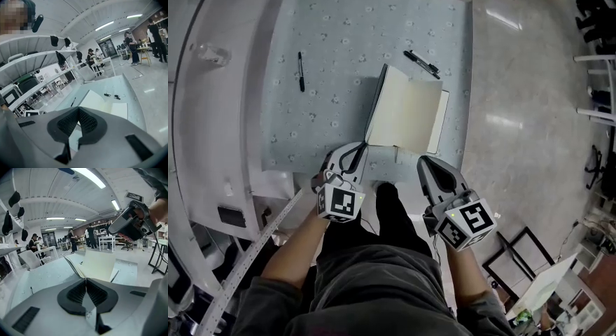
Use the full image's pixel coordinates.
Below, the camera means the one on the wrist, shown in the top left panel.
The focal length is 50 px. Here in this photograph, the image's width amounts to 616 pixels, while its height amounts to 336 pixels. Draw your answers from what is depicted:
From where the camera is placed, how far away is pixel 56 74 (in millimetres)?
694

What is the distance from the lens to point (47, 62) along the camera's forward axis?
37.39 inches

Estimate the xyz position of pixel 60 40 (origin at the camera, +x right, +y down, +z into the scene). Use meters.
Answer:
(-0.622, -1.173, 0.986)

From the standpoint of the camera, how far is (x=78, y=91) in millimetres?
724

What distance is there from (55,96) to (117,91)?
1202 mm

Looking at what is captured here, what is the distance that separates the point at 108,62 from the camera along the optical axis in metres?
3.644

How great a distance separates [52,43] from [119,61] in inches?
173.28

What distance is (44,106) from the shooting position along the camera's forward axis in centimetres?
76.0

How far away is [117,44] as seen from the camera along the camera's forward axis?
146.43 inches

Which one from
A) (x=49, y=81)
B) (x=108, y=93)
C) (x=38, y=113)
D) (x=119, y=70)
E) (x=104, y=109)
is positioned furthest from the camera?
(x=119, y=70)

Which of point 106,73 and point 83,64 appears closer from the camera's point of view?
point 83,64

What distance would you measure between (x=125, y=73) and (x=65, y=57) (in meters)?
2.240

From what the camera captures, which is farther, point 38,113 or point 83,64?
point 83,64

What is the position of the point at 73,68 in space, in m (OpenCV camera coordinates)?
(-0.235, -0.356, 1.055)

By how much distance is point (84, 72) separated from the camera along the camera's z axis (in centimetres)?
128.7

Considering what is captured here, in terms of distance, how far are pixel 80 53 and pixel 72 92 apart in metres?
1.186

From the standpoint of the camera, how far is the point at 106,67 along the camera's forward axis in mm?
3337
